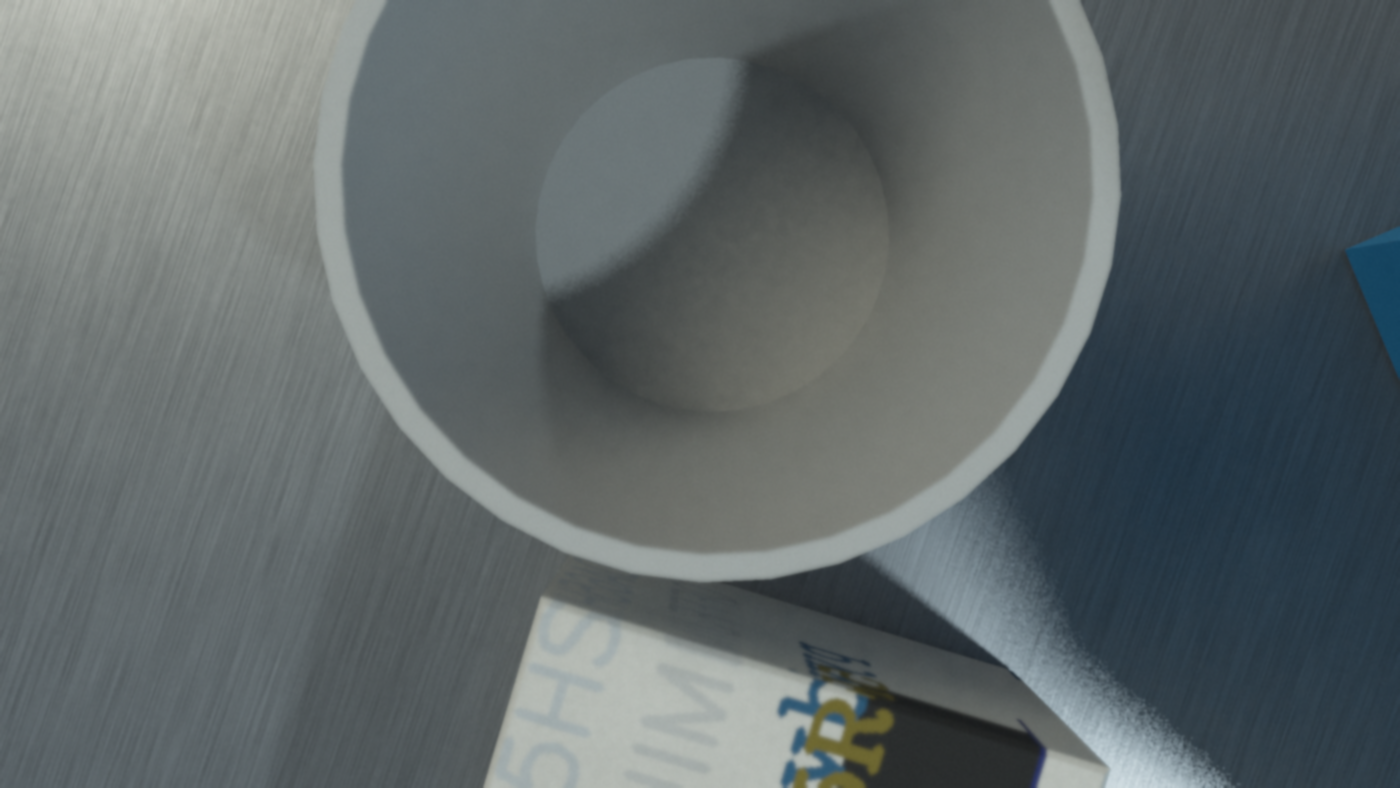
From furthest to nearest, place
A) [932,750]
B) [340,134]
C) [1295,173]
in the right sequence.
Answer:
[1295,173] → [932,750] → [340,134]

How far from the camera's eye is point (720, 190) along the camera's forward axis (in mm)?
261

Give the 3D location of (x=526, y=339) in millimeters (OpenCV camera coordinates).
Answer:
(-25, -8, 238)

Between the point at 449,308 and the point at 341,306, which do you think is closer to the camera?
the point at 341,306

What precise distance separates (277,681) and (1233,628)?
0.155 meters

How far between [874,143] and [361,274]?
101 millimetres

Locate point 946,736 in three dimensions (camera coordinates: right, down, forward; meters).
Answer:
(0.030, 0.042, 0.201)

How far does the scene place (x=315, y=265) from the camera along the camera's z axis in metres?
0.265

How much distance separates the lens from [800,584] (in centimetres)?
26.6

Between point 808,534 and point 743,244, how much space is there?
0.283ft

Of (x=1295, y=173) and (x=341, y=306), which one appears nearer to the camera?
(x=341, y=306)

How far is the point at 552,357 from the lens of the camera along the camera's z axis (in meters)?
0.244

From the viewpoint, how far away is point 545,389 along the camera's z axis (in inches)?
8.99

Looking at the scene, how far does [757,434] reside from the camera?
0.241m

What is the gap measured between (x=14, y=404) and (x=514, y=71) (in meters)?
0.105

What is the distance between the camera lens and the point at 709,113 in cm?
26.0

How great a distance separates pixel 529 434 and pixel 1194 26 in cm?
13.3

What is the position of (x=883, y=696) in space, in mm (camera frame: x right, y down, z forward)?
(23, 38, 204)

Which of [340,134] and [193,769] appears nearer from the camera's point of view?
[340,134]

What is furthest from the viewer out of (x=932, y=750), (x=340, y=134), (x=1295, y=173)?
(x=1295, y=173)

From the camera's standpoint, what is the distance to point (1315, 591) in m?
0.266

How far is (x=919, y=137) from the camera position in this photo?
0.236 m

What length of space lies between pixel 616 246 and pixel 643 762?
0.299 feet
